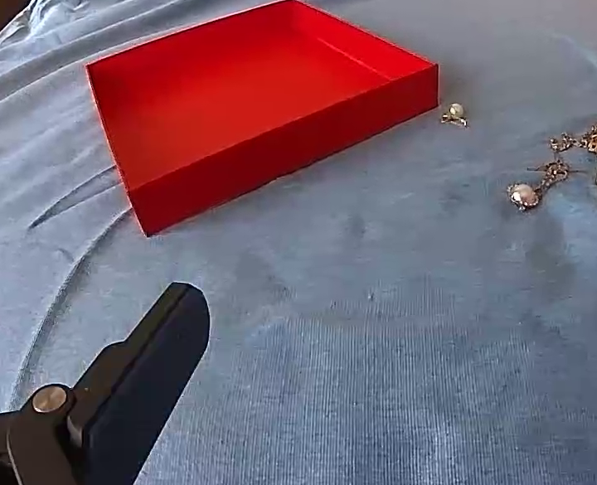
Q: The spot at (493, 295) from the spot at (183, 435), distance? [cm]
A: 15.7cm.
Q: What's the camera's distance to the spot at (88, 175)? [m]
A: 0.370m.
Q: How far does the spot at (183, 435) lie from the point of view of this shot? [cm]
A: 21.2cm.
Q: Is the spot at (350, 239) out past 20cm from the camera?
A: Yes.
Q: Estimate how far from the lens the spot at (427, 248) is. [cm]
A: 26.3cm.
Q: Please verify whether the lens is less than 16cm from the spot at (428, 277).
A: No.
